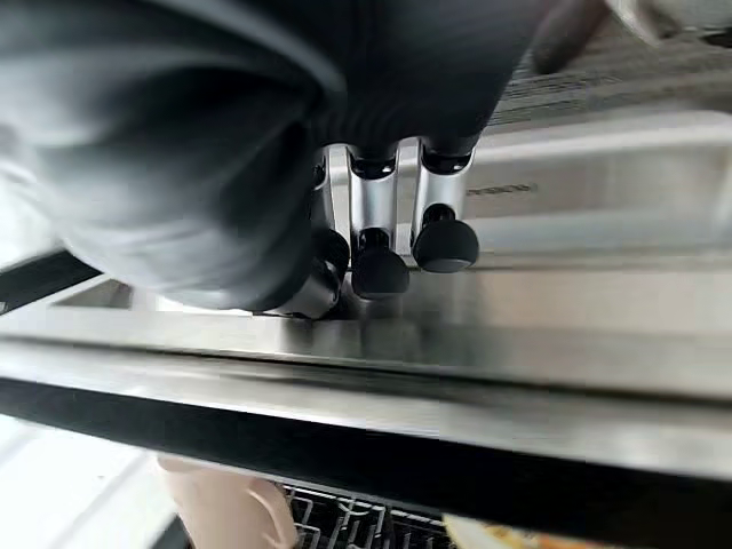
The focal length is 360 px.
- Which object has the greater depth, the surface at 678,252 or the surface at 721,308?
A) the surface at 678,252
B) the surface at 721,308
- A
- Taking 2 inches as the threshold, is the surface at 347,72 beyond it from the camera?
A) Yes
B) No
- A
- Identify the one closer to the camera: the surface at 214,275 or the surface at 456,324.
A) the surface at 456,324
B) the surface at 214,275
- B
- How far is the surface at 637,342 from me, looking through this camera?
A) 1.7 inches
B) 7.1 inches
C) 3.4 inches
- C
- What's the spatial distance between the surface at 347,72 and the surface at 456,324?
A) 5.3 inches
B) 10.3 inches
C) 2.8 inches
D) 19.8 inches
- C
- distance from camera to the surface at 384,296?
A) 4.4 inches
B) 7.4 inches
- A
